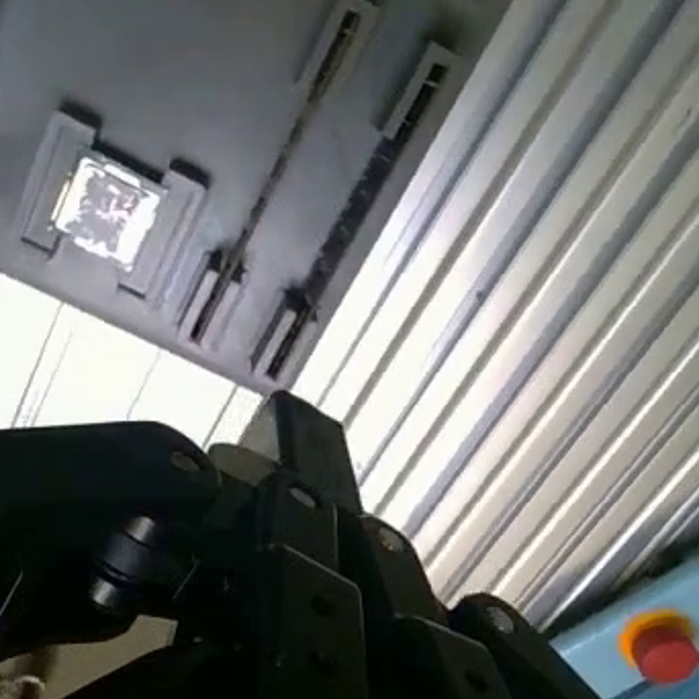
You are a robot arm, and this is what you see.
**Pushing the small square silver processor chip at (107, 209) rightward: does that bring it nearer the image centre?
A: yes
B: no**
A

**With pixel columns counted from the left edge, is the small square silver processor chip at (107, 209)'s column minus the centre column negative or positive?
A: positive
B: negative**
B

